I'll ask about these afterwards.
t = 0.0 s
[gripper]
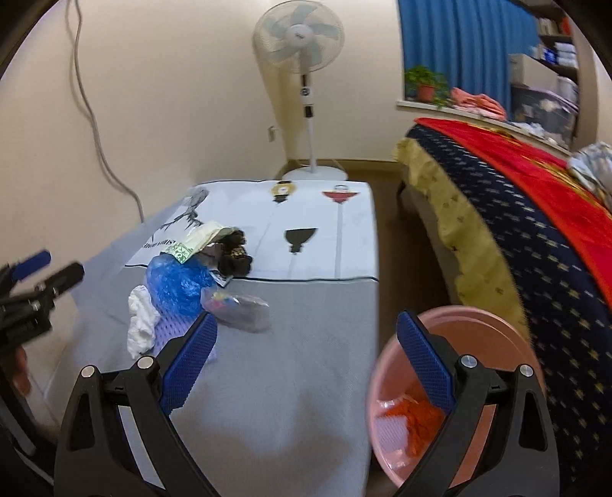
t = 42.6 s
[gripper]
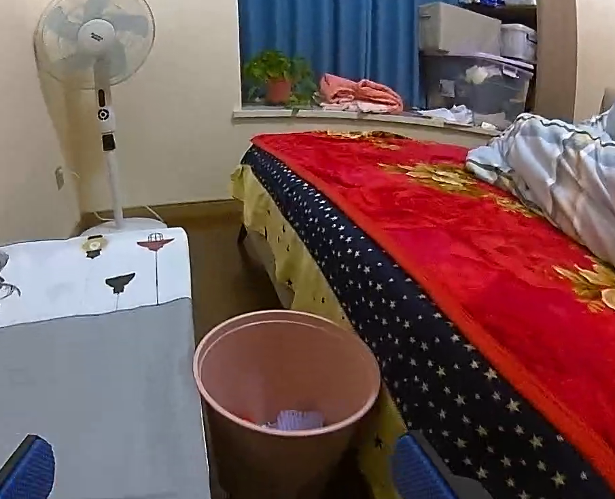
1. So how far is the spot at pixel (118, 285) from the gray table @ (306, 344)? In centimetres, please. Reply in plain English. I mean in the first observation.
Best guess: 36.2 cm.
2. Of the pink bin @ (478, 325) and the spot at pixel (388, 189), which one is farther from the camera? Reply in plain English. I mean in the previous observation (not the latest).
the spot at pixel (388, 189)
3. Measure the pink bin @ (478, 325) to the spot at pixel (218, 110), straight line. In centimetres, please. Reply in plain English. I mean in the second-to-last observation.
That's roughly 90.4 cm.
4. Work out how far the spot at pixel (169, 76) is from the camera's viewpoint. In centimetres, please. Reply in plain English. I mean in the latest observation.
About 164.8 cm.
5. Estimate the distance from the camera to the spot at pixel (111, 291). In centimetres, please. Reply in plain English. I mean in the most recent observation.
It's roughly 64.6 cm from the lens.
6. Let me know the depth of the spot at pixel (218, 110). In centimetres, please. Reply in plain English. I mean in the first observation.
It's roughly 66.7 cm from the lens.
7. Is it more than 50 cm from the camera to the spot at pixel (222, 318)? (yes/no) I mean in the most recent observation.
Yes
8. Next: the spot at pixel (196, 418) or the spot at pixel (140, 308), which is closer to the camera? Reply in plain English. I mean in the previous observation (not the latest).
the spot at pixel (196, 418)
